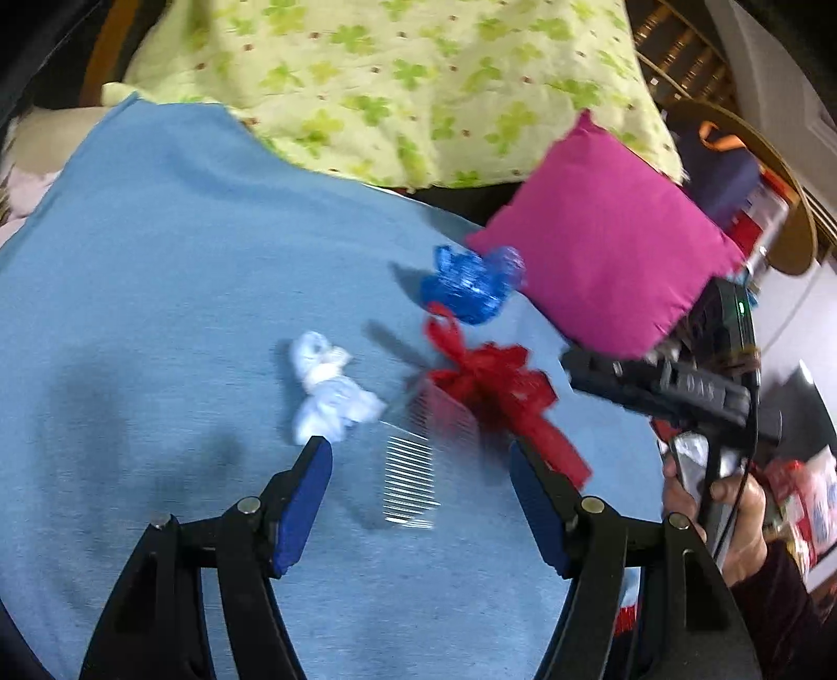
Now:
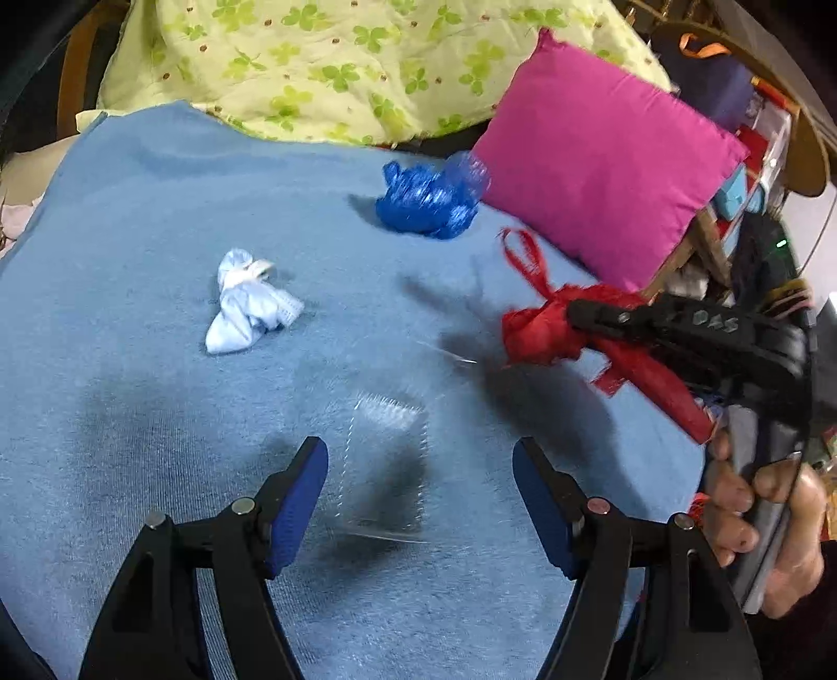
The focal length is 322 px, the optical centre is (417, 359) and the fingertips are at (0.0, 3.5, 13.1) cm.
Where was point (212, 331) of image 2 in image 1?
[301, 422]
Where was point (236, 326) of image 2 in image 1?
[329, 423]
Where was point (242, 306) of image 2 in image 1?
[340, 409]
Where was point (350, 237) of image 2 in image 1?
[396, 315]
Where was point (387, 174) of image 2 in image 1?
[439, 258]
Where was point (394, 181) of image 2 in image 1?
[444, 267]
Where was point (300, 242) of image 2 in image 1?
[350, 316]
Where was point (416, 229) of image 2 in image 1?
[455, 314]
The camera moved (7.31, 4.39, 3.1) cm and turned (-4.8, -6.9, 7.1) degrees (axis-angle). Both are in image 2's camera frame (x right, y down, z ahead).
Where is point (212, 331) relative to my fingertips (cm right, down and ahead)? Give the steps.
In image 1: (301, 422)
Lens distortion: too large to triangulate
Depth ~ 14.8 cm
Right of the camera ~ -11.1 cm
Down from the camera ~ -1.5 cm
Offset = (right, down, depth) - fingertips = (-11.1, -1.5, 14.8) - (0.0, 3.5, 13.1) = (-11.1, -5.0, 1.7) cm
Between the fingers? no
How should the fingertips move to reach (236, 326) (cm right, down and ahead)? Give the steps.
In image 1: (329, 423)
Lens distortion: too large to triangulate
Depth ~ 15.2 cm
Right of the camera ~ -9.7 cm
Down from the camera ~ -1.8 cm
Offset = (right, down, depth) - fingertips = (-9.7, -1.8, 15.2) - (0.0, 3.5, 13.1) = (-9.7, -5.3, 2.1) cm
Between the fingers? no
